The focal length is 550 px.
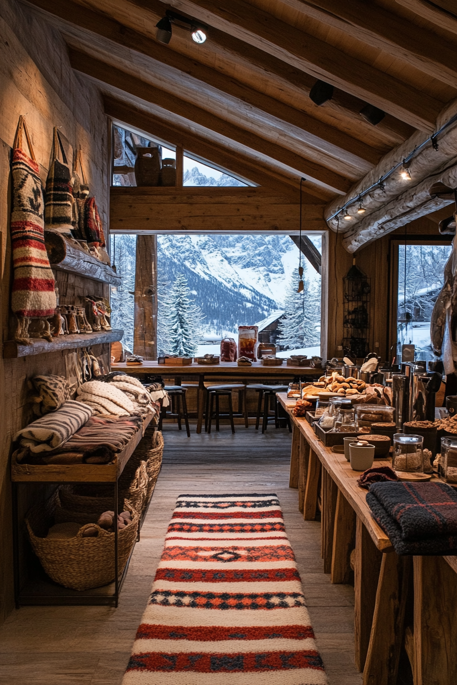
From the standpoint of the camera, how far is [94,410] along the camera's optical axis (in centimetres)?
383

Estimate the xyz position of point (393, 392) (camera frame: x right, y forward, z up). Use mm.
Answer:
(820, 2736, -250)

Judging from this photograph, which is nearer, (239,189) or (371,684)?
(371,684)

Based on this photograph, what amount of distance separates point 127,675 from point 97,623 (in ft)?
1.63

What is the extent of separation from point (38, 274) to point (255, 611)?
2084 mm

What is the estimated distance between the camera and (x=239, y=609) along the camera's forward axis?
2.74 m

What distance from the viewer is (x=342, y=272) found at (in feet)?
24.1

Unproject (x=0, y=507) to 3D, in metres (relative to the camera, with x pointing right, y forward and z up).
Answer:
(-1.14, 2.76, -0.83)

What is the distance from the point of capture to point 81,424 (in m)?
3.35

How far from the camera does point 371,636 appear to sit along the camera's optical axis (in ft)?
6.80

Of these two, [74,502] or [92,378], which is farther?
[92,378]

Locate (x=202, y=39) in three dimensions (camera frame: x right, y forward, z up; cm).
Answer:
(-18, 384, 212)

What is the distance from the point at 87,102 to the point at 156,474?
3.54 m

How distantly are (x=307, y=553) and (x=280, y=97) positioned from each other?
3.64 m

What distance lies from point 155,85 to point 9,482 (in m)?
4.67

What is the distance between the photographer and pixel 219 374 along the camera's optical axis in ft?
24.4

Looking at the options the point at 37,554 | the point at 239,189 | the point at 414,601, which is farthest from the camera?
the point at 239,189

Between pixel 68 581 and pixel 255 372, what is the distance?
4471mm

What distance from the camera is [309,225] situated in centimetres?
725

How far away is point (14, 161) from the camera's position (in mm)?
2951

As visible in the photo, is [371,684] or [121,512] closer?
[371,684]

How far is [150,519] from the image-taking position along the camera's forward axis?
4.07 meters

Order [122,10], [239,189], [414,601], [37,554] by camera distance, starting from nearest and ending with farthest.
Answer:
[414,601]
[37,554]
[122,10]
[239,189]
